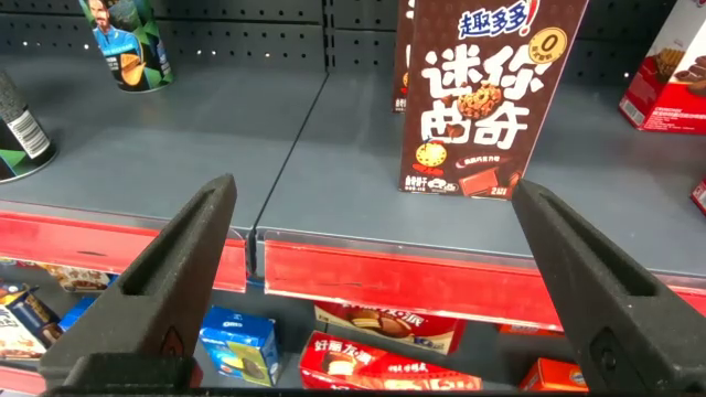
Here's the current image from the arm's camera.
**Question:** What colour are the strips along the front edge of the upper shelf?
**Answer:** Red

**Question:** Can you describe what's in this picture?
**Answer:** A robot gripper's two dark fingers reach towards store shelves holding packaged snacks, including an upright box with Chinese writing on it.

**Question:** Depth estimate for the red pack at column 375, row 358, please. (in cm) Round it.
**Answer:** The red pack at column 375, row 358 sits about 49 centimetres away.

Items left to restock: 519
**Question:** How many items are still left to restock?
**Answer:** 519 items

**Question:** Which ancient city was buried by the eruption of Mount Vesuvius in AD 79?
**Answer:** The Roman city of Pompeii was buried by the eruption.

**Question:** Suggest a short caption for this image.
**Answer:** Gripper facing a snack shelf

